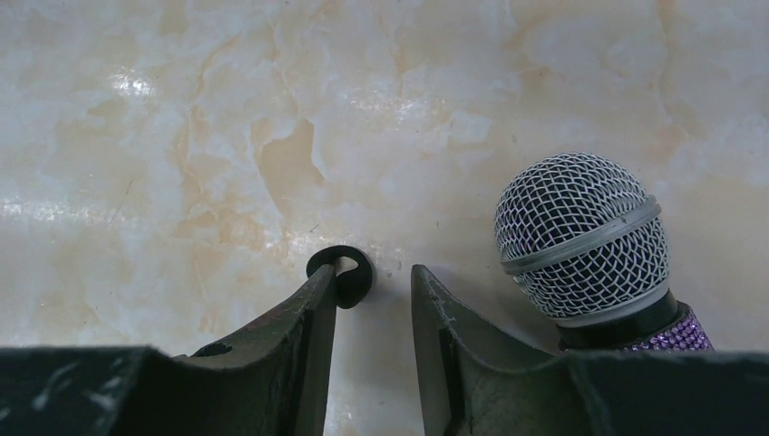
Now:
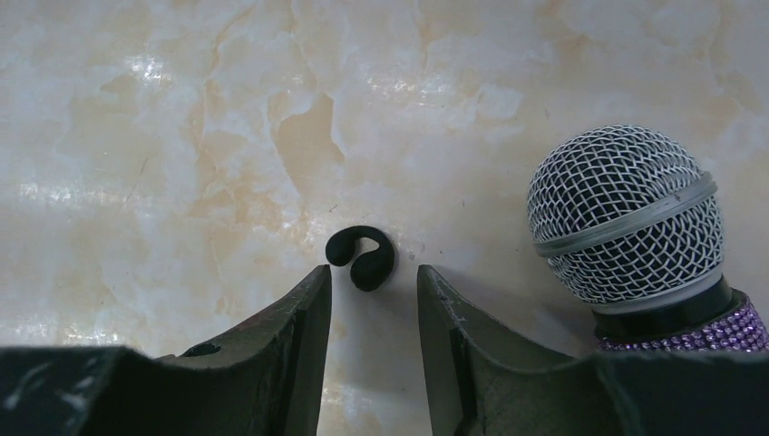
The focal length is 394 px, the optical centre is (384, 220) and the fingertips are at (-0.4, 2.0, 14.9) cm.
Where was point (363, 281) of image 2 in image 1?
[344, 299]
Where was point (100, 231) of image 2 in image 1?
[84, 251]
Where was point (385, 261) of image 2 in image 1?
[364, 279]
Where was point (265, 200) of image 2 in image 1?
[248, 220]
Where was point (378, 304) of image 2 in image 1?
[359, 318]
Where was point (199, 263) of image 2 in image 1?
[183, 283]
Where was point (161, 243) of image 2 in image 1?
[146, 263]
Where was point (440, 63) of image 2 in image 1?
[414, 91]
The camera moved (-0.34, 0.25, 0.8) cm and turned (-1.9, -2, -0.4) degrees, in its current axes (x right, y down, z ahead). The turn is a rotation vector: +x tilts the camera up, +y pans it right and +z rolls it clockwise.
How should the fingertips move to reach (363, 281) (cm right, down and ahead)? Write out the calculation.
In image 1: (344, 299)
Lens distortion: small
Without the rotation = (344, 299) rotated by (1.9, 2, 0.4) degrees = (358, 285)
Shift in x = 358 − 363 = -5 px, too small to triangulate
Depth ≈ 15.0 cm
Right of the camera = (x − centre x) × depth / focal length = (363 − 384) × 15.0 / 394 = -0.8 cm
Down from the camera = (y − centre y) × depth / focal length = (281 − 220) × 15.0 / 394 = 2.3 cm
From the fingertips = (right, down, depth) − fingertips = (-0.8, 2.3, 15.0) − (-0.4, 2.0, 14.9) = (-0.4, 0.3, 0.1) cm
If I closed now, would that point be between the fingertips? yes
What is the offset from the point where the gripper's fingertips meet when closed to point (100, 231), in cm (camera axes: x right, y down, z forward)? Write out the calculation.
In image 1: (84, 251)
Lens distortion: small
Without the rotation = (84, 251) rotated by (1.9, 2, 0.4) degrees = (106, 235)
Shift in x = 106 − 100 = 6 px, too small to triangulate
Depth ≈ 18.2 cm
Right of the camera ≈ -13.4 cm
Down from the camera ≈ 0.5 cm
From the fingertips = (right, down, depth) − fingertips = (-13.4, 0.5, 18.2) − (-0.4, 2.0, 14.9) = (-13.0, -1.5, 3.3) cm
If I closed now, would that point be between the fingertips? no
